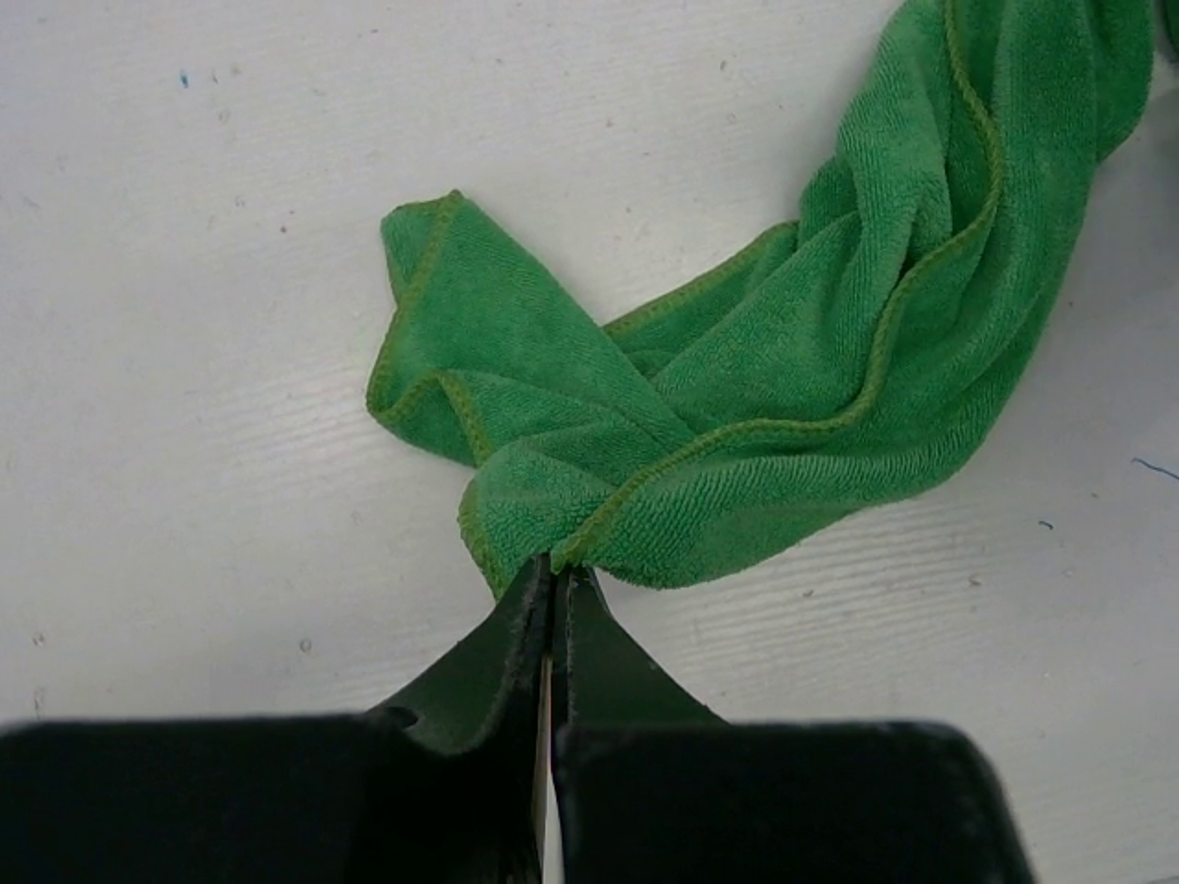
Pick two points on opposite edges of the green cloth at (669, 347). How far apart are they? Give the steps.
Real size ~ 22.6 cm
Edges: (425, 447), (1092, 176)
Size in pixels = sqrt((1092 - 425)**2 + (447 - 176)**2) = 720 px
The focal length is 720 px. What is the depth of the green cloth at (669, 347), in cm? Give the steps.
Distance from the camera = focal length * real size / size in pixels = 720 * 22.6 / 720 = 22.6 cm
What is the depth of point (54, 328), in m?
0.247
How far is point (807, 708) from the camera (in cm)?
24.3
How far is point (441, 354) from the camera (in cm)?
23.1
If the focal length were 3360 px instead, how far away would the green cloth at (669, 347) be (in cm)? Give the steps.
Distance from the camera = focal length * real size / size in pixels = 3360 * 22.6 / 720 = 105.5 cm
